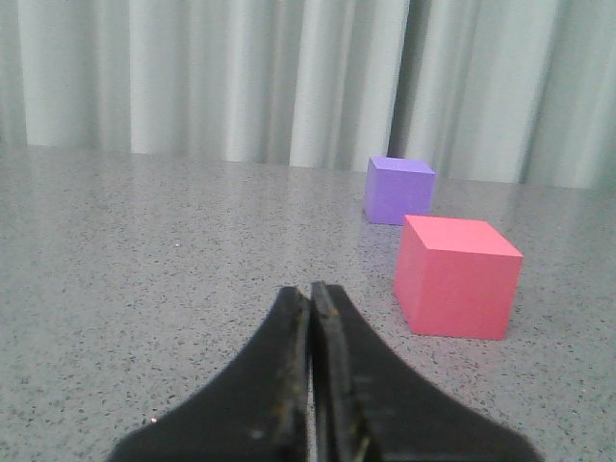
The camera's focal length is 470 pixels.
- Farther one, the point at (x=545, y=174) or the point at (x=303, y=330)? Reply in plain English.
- Comparing the point at (x=545, y=174) with the point at (x=303, y=330), the object at greater depth is the point at (x=545, y=174).
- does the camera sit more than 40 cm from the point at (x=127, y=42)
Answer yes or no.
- yes
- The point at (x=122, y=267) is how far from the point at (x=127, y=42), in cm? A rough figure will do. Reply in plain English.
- Measured in 3D, the distance from the point at (x=127, y=42) to the point at (x=122, y=267) is 43 cm.
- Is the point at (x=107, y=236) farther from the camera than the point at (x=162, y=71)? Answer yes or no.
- no
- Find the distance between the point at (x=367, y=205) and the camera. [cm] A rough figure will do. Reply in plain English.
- The point at (x=367, y=205) sits 52 cm from the camera.
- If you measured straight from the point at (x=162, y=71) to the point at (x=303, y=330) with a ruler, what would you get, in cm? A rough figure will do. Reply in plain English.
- The vector from the point at (x=162, y=71) to the point at (x=303, y=330) has a length of 65 cm.
